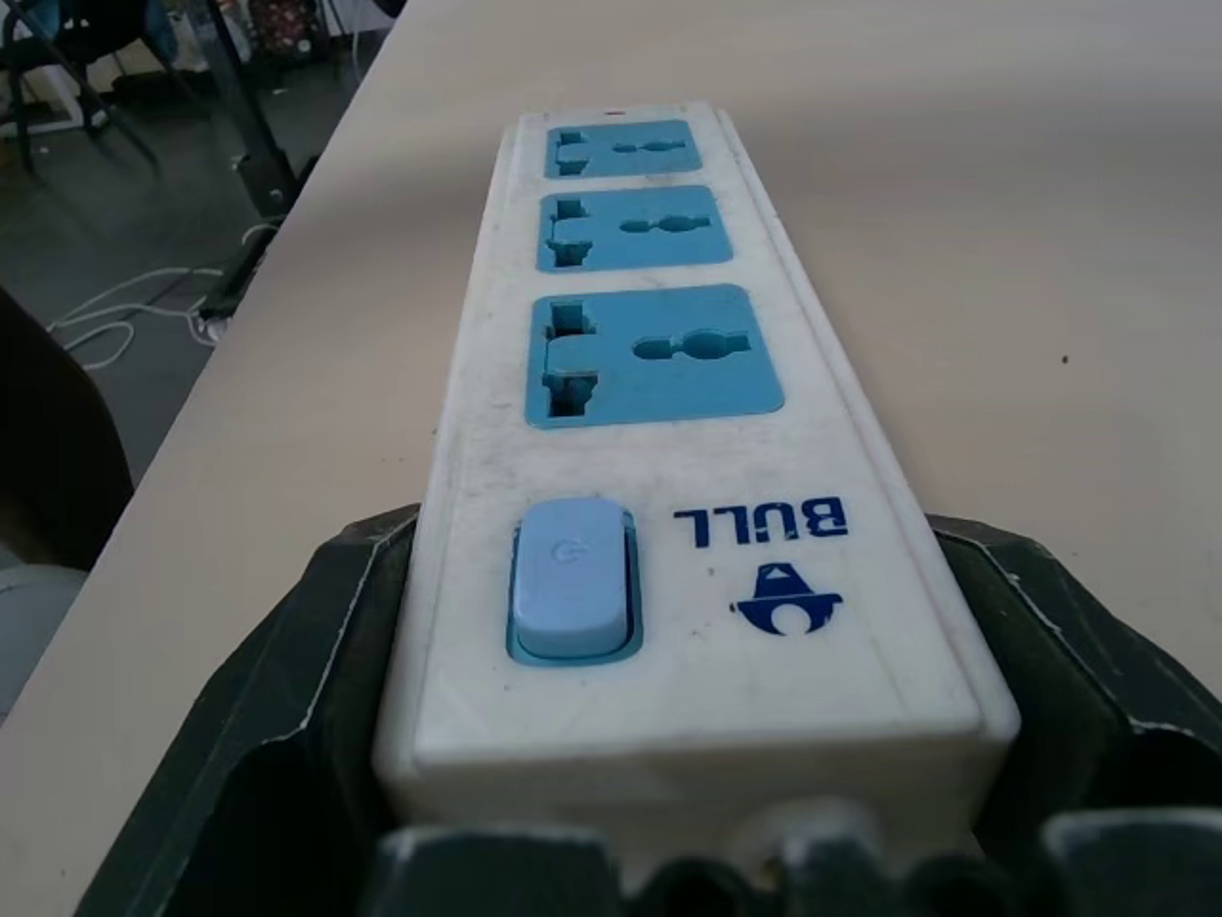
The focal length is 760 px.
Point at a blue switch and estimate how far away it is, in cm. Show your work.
Location: (569, 610)
Edge pixels: (514, 580), (631, 580)
Span in the image = 631 - 514 = 117 px
Actual span ≈ 1.1 cm
Depth = focal length · actual span / span in the image = 760 · 1.1 / 117 = 7.1 cm
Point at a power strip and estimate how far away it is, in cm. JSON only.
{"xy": [690, 625], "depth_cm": 6.9}
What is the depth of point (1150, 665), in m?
0.061
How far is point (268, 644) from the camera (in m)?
0.064
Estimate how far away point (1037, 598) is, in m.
0.067
